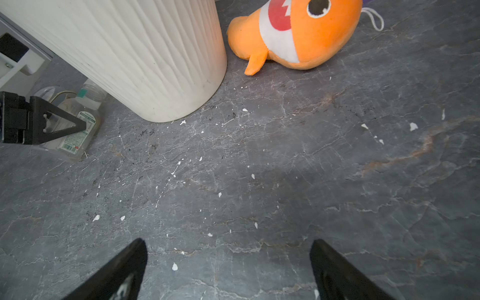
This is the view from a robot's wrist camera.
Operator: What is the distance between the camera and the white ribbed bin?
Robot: 20.9 cm
